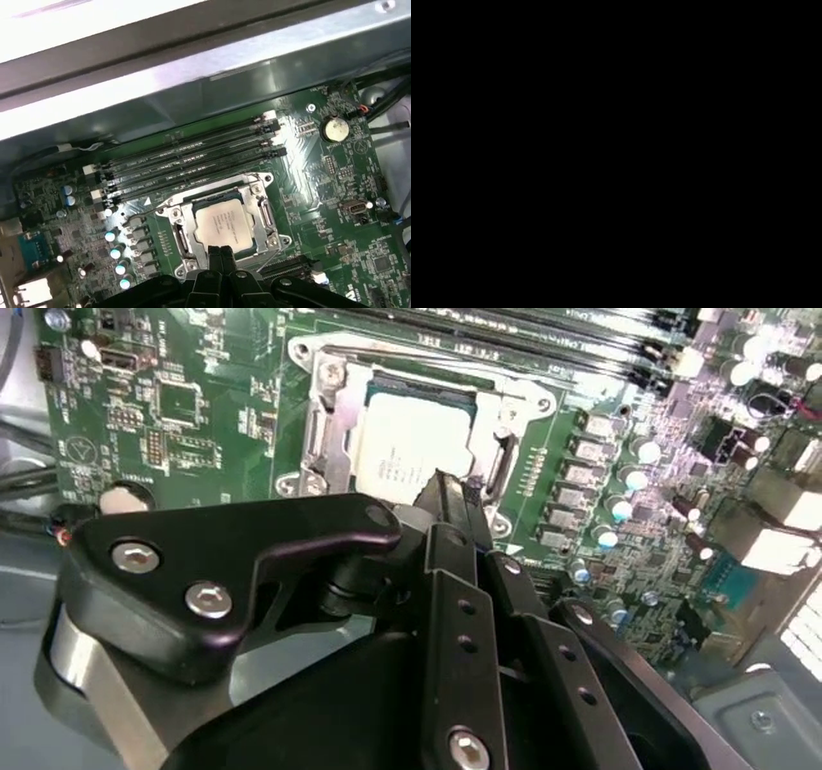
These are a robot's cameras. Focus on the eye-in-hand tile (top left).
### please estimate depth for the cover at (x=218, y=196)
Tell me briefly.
21.0 centimeters.

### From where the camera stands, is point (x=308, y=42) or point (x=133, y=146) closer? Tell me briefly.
Point (x=308, y=42), I think.

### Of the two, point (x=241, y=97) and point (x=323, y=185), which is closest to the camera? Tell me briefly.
Point (x=241, y=97), by the look of it.

